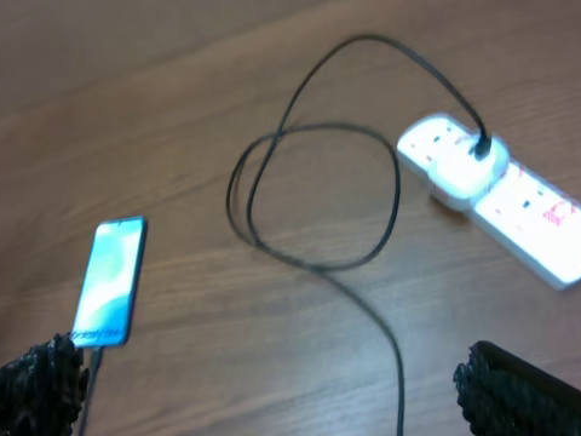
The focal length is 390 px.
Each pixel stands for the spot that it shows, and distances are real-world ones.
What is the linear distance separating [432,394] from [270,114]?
378mm

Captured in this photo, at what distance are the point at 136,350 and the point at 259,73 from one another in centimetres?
40.7

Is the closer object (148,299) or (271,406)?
(271,406)

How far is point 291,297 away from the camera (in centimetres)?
40.6

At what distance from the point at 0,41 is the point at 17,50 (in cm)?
2.4

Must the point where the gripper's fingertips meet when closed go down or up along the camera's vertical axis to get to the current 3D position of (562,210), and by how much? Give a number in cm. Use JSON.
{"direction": "up", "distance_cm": 4.1}

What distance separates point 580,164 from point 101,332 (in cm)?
53.3

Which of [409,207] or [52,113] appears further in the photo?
[52,113]

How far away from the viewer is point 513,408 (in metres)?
0.078

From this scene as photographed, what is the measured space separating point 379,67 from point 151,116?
0.342 metres

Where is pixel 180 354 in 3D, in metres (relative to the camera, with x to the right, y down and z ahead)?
(-0.115, 0.143, 0.410)

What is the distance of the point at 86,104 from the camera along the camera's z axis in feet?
2.154

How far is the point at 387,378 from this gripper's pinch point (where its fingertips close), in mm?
290

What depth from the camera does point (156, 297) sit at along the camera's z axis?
0.448 m

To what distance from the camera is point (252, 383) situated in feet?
1.239

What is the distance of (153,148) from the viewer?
563 mm

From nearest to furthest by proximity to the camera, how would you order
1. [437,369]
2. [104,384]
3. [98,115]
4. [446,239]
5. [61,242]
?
[437,369]
[446,239]
[104,384]
[61,242]
[98,115]

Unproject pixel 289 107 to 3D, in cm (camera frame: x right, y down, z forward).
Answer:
(-0.1, -14.3, 50.6)

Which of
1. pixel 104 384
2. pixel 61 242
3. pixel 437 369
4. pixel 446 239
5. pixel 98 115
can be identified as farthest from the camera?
pixel 98 115

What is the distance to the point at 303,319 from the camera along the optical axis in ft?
1.289

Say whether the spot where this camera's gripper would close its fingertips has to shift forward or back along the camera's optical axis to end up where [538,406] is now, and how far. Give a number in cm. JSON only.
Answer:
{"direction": "back", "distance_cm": 2.4}

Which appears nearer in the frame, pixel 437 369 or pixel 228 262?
pixel 437 369

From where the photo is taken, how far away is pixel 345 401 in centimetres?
35.0

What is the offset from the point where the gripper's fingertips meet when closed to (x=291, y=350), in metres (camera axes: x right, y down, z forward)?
(0.004, 0.094, 0.287)

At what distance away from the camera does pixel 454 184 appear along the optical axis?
35.8cm

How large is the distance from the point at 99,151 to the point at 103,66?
0.567 feet

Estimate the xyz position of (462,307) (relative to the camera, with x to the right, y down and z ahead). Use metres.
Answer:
(0.156, 0.081, 0.359)
